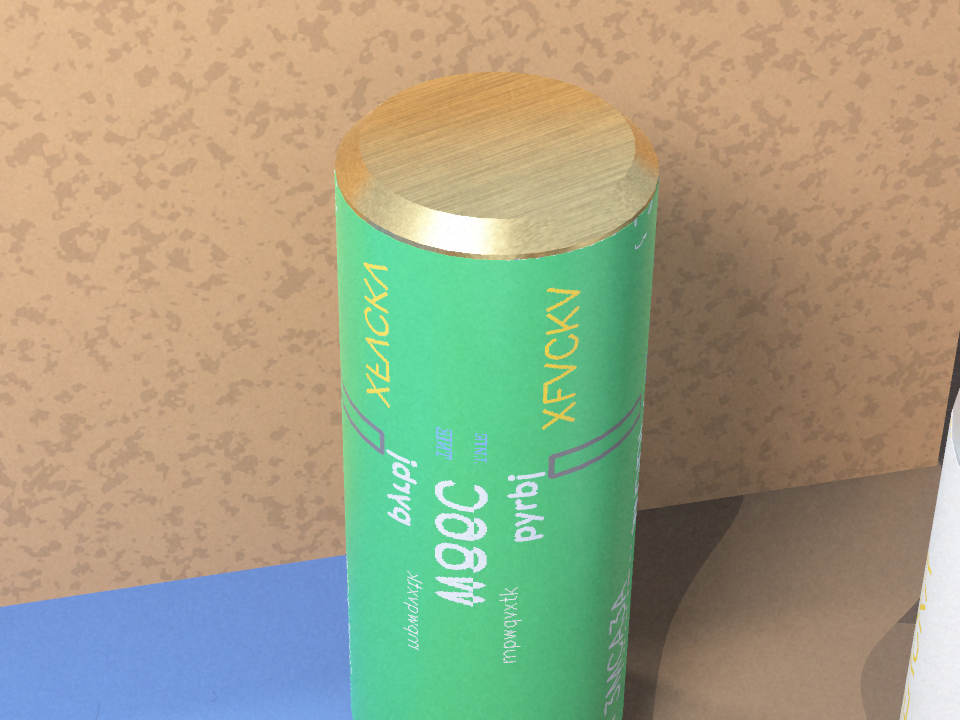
<question>Who is nearer to the camera, the surface at (870,355) or the can at (492,396)?</question>
<answer>the can at (492,396)</answer>
<question>Tell me the distance between the camera and the surface at (417,82).</question>
<answer>around 43.6cm</answer>
<question>Less than 30cm between the lens and the surface at (532,419)? Answer yes or no.</question>
<answer>no</answer>
<question>What distance is the surface at (446,151) from the camera at?</question>
<answer>around 38.0cm</answer>
<question>For this image, determine the depth of the surface at (763,415).</question>
<answer>around 50.6cm</answer>
<question>i need the depth for the surface at (921,80)</question>
<answer>around 46.3cm</answer>
<question>What's the 3D distance the can at (492,396) to the surface at (446,151)?</question>
<answer>around 4.0cm</answer>
<question>The surface at (895,247) closer than 30cm to the lens? Answer yes or no.</question>
<answer>no</answer>
